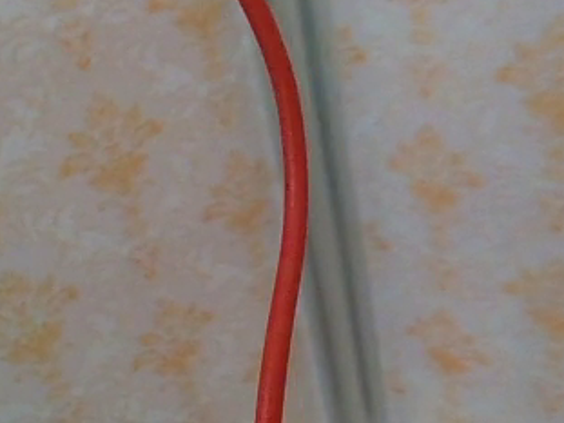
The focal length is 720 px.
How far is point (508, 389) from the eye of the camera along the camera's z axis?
43.1 centimetres

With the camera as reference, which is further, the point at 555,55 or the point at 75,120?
the point at 75,120

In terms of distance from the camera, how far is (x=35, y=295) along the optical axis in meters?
0.34

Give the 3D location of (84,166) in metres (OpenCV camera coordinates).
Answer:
(-0.096, -0.022, 0.347)

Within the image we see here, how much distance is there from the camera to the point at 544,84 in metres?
0.32

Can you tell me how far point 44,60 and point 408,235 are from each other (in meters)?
0.23

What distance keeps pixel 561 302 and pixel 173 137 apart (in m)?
0.22

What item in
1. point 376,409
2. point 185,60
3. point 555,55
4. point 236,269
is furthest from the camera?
point 376,409

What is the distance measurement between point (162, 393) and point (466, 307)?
0.616 ft

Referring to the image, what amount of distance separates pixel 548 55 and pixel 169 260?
0.22 metres

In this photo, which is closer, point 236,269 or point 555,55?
point 555,55

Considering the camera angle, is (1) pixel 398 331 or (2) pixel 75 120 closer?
(2) pixel 75 120

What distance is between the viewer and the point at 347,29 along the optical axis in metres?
0.39

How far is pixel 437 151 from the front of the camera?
15.20 inches

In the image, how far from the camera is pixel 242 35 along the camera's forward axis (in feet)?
1.29

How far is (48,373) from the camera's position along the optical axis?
360 millimetres

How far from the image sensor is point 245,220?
43.0 centimetres

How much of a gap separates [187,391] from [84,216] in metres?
0.14

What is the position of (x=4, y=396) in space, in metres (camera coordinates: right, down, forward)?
(-0.137, 0.091, 0.346)

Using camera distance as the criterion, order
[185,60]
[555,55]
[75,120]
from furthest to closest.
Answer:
1. [185,60]
2. [75,120]
3. [555,55]

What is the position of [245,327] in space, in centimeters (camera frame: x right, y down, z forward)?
(-2.3, 7.4, 45.3)

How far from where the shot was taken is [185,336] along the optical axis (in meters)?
0.42

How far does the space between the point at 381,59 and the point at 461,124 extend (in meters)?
0.06
